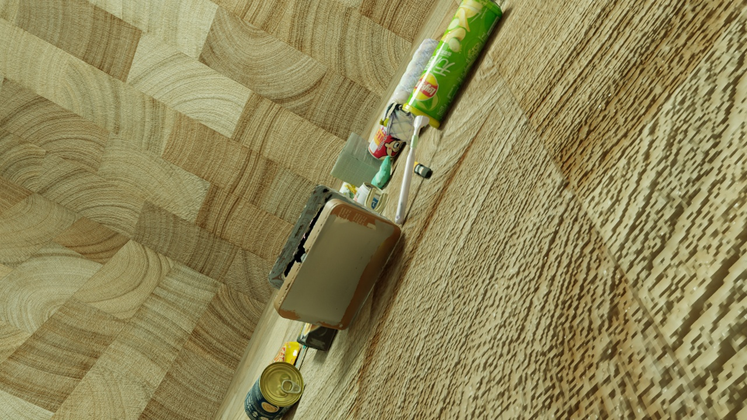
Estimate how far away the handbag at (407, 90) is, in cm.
110.0
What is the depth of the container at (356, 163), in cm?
126.7
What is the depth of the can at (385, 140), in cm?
121.7
